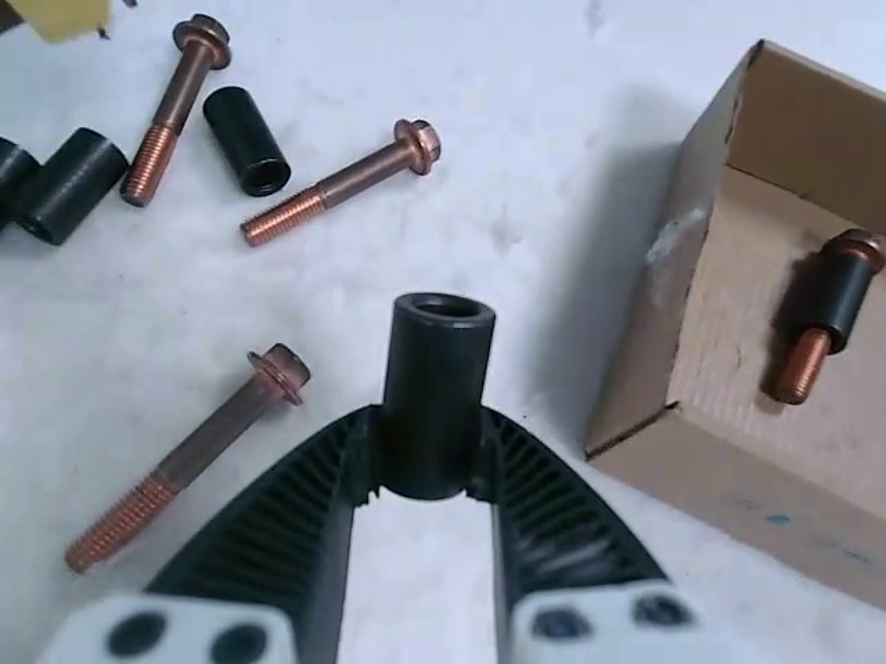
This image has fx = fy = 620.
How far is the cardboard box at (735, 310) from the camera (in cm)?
20.4
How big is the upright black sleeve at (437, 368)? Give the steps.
Real span ≈ 3.9 cm
Opposite edges: (422, 500), (446, 294)
Apparent span = √((446 − 422)² + (500 − 294)²) = 207 px
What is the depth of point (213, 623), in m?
0.071
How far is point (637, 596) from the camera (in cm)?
7.8
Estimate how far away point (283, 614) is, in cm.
7.6
